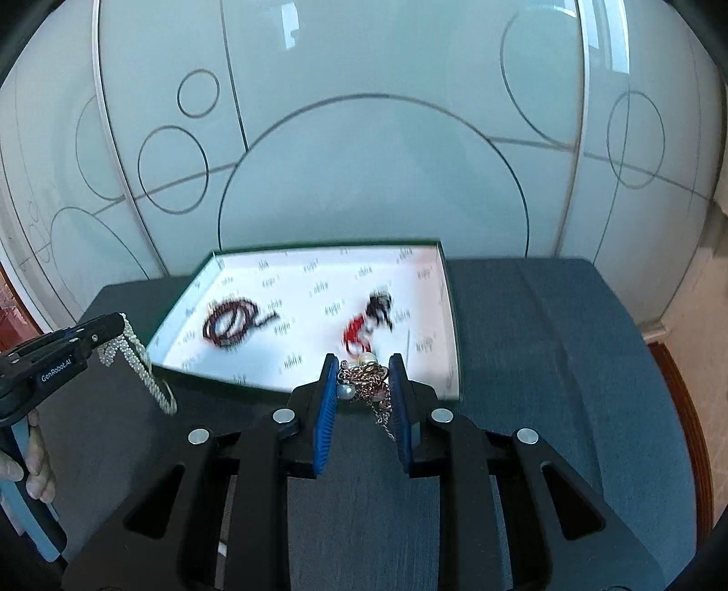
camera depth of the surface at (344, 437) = 20.0 centimetres
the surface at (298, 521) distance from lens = 14.7 centimetres
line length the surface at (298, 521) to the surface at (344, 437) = 8.0 centimetres
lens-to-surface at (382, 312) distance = 29.0 centimetres
